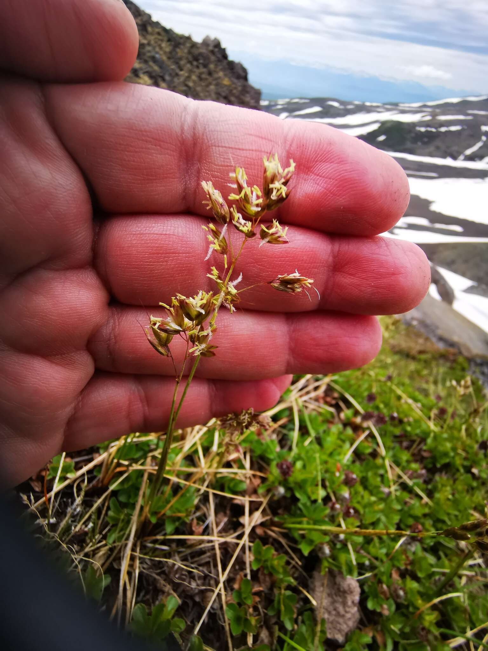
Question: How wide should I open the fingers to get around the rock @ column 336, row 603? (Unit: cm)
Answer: 2.6 centimeters

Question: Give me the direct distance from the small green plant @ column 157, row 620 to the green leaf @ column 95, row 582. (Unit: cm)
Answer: 3.6 centimeters

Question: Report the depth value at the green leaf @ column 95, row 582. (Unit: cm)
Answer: 25.0 centimeters

